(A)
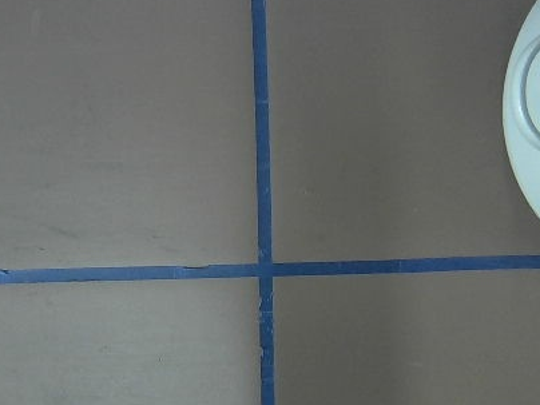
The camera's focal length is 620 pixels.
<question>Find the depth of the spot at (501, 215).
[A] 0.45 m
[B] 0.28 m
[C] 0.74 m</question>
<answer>[A]</answer>
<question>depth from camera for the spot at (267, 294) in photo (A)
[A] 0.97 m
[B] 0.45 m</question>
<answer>[B]</answer>
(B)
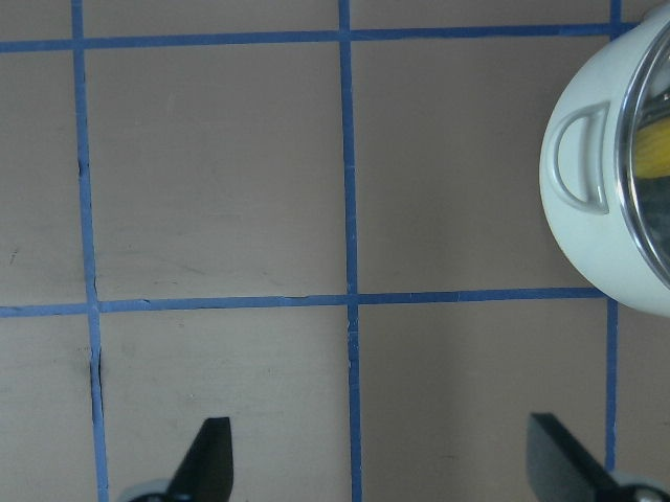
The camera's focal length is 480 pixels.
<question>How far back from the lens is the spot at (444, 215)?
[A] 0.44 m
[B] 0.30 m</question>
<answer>[A]</answer>
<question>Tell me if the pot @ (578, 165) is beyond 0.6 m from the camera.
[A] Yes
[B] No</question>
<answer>[B]</answer>
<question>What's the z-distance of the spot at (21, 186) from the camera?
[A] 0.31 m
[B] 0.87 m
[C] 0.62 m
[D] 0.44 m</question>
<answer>[D]</answer>
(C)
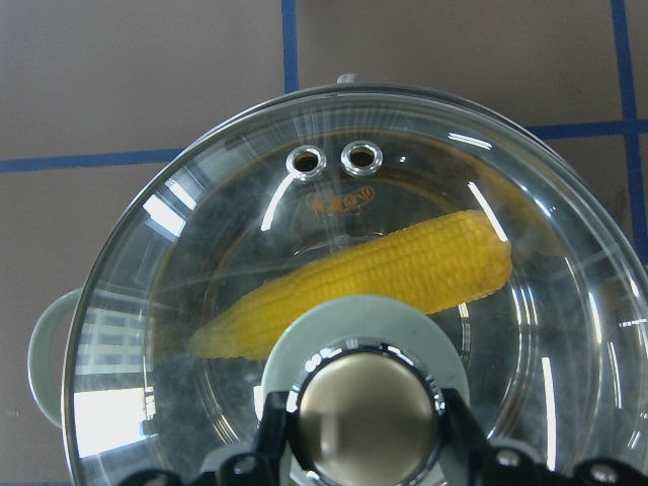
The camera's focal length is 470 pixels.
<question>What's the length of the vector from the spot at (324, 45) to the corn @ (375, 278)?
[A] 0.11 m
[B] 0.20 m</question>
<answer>[B]</answer>
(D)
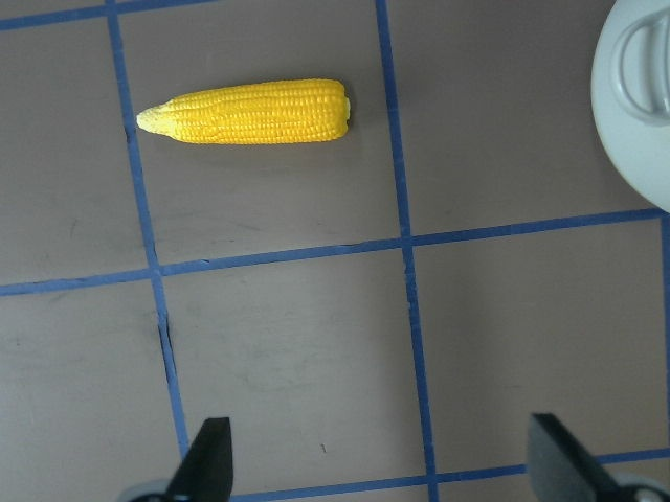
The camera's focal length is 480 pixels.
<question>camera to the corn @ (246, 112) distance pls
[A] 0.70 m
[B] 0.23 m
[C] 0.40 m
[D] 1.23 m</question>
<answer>[C]</answer>
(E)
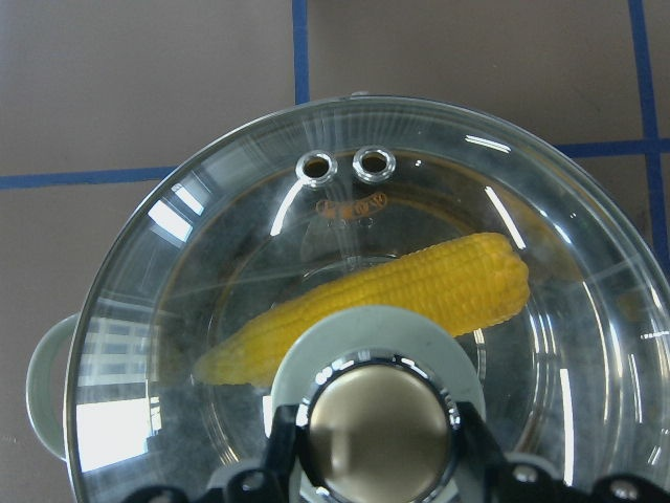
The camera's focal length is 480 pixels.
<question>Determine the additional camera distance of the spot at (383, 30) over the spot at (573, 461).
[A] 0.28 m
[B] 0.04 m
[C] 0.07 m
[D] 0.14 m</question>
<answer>[D]</answer>
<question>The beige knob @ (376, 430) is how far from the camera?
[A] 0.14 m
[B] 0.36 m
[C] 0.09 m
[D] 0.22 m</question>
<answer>[A]</answer>
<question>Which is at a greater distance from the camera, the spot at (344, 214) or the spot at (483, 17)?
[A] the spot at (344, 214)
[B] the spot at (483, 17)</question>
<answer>[B]</answer>
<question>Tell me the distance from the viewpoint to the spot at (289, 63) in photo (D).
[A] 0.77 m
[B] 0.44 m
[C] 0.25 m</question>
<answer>[B]</answer>
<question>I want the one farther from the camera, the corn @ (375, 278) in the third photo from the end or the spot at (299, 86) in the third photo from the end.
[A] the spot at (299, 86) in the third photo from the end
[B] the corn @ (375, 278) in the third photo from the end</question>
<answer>[A]</answer>
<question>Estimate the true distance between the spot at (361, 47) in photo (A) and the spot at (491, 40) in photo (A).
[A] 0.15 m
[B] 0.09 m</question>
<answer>[B]</answer>
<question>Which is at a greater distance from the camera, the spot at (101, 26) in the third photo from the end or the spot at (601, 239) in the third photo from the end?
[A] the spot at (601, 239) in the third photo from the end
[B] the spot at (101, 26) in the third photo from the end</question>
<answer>[B]</answer>
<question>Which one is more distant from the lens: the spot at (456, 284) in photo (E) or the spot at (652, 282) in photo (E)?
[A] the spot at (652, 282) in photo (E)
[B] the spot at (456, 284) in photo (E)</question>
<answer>[B]</answer>
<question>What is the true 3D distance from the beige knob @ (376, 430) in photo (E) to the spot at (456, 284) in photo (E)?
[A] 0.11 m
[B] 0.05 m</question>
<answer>[A]</answer>
